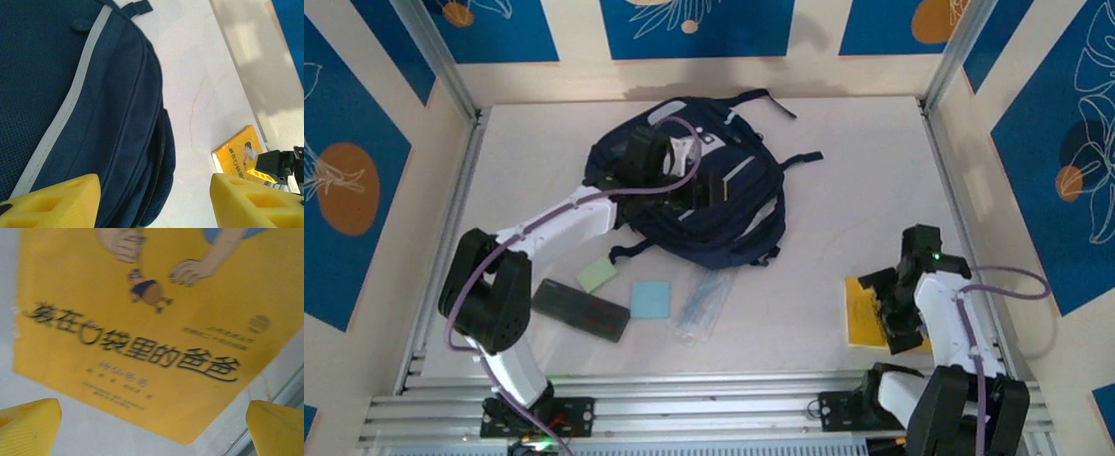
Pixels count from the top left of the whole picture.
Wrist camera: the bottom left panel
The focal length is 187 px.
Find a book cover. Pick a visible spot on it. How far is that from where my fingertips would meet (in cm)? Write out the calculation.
Where the fingertips would meet: pixel (153, 408), depth ~ 9.4 cm
Book cover: pixel (143, 323), depth ~ 10.0 cm
Ahead = object depth - fingertip depth = 10.0 - 9.4 = 0.6 cm
Right of the fingertips ~ -0.6 cm
Down from the fingertips ~ -4.4 cm
Total distance = sqrt(ahead**2 + right**2 + down**2) = sqrt(0.6**2 + (-0.6)**2 + (-4.4)**2) = 4.5 cm
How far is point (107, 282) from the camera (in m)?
0.09
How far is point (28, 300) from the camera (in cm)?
10.2
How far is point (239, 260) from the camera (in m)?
0.08
